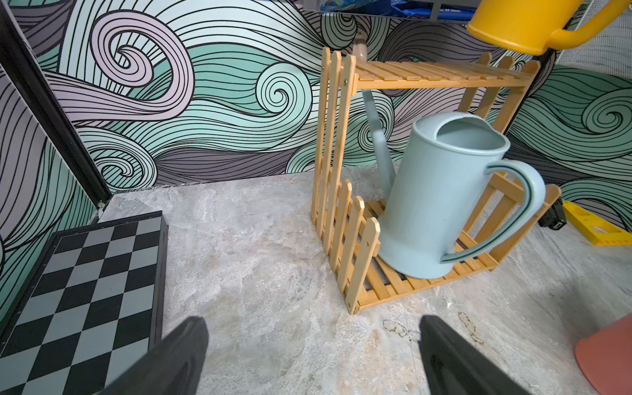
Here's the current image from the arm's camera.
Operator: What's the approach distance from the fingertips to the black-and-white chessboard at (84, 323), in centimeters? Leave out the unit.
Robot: 11.3
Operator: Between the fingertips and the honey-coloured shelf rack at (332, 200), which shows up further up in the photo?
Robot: the honey-coloured shelf rack at (332, 200)
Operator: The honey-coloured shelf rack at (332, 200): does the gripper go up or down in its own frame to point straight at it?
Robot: down
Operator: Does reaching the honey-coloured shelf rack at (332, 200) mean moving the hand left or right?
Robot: right
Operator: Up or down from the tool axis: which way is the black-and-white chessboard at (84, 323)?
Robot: down
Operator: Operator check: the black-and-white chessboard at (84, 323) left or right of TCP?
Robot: left
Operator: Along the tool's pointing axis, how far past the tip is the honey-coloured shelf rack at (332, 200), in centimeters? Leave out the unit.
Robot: 24.4
